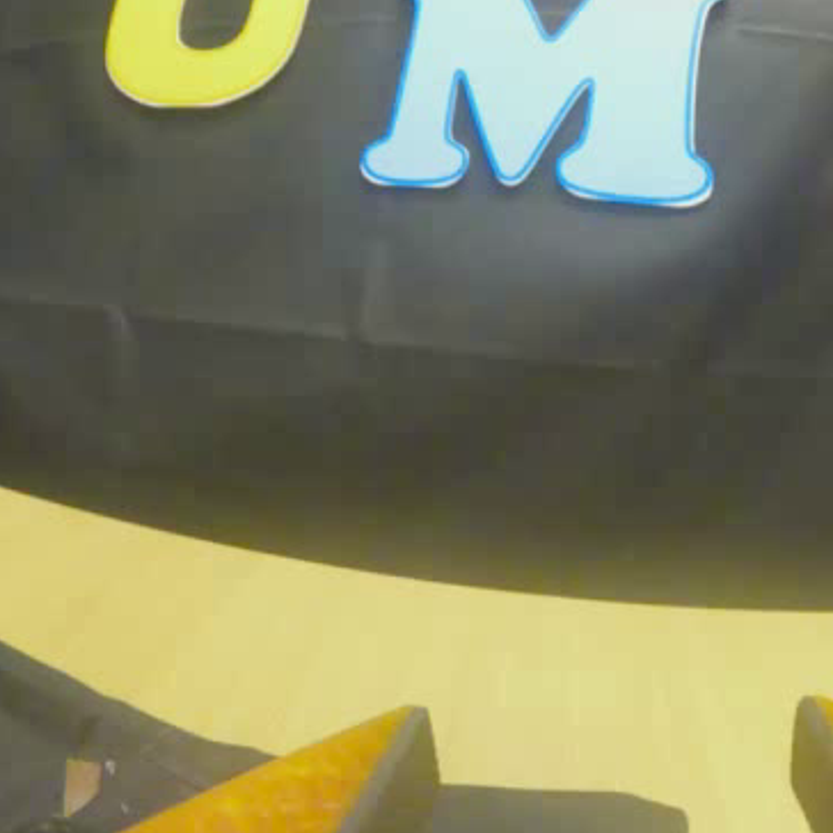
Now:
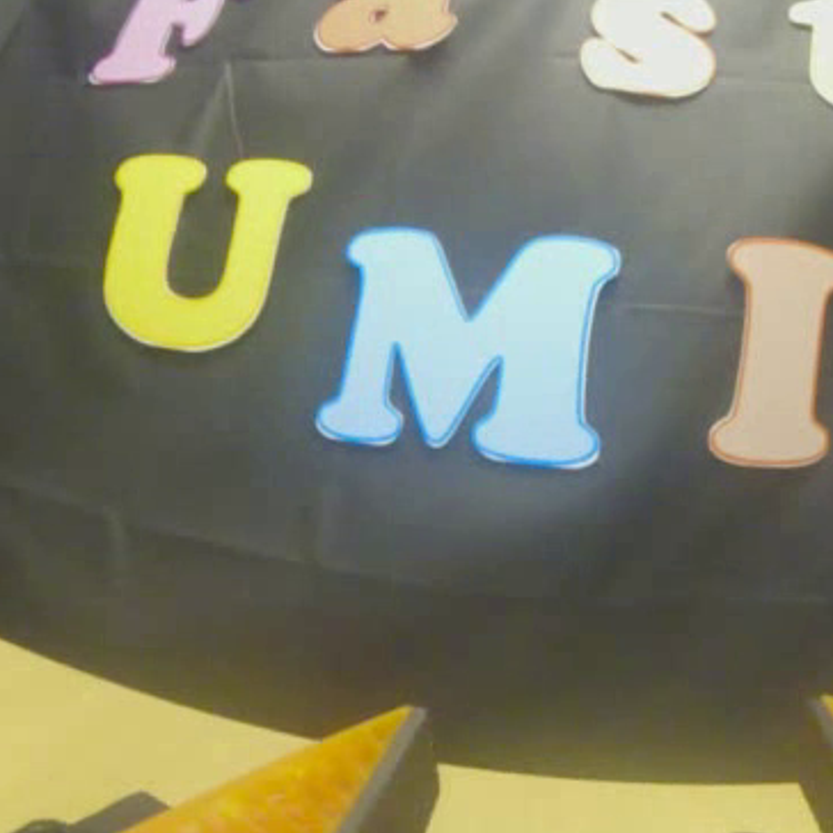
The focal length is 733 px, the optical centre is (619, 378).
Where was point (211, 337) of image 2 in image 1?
[233, 87]
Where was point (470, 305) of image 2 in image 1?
[551, 25]
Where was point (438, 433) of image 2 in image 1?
[513, 168]
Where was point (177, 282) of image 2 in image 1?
[193, 35]
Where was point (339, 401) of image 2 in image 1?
[390, 140]
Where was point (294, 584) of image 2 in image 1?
[339, 369]
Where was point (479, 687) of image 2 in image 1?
[564, 484]
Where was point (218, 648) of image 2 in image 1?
[248, 457]
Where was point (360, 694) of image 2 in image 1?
[415, 503]
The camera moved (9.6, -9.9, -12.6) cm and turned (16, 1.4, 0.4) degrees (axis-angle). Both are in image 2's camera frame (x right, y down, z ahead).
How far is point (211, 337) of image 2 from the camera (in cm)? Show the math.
Match in image 1: (233, 87)
Lens distortion: too large to triangulate
Depth by eye: about 84.2 cm
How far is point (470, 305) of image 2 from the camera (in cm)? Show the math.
Match in image 1: (551, 25)
Lens distortion: too large to triangulate
Depth by eye: about 85.6 cm
